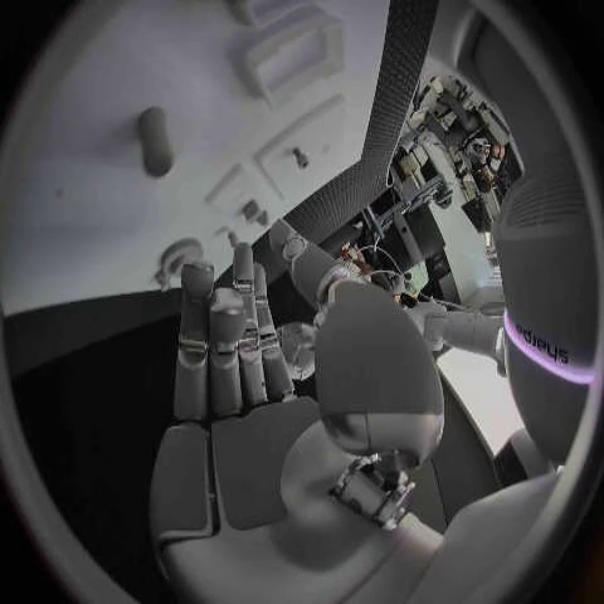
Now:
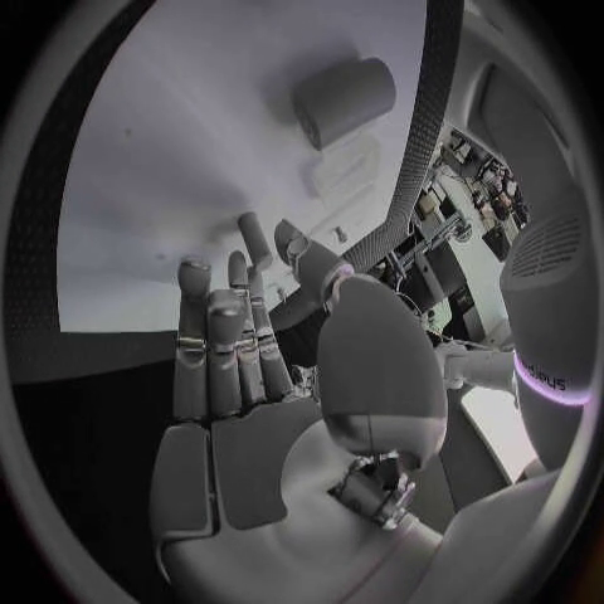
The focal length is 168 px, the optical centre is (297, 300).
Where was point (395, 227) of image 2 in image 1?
[372, 174]
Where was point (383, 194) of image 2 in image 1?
[355, 117]
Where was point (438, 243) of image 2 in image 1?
[418, 205]
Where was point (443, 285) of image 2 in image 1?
[421, 247]
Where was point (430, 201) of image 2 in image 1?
[411, 164]
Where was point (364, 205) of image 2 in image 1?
[331, 125]
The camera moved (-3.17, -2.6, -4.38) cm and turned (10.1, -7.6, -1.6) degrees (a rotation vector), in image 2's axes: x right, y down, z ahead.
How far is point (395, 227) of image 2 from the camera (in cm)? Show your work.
Same point in image 1: (372, 174)
Lens distortion: too large to triangulate
Estimated depth ~ 42.0 cm
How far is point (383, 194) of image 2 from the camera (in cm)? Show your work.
Same point in image 1: (355, 117)
Lens distortion: too large to triangulate
Estimated depth ~ 22.7 cm
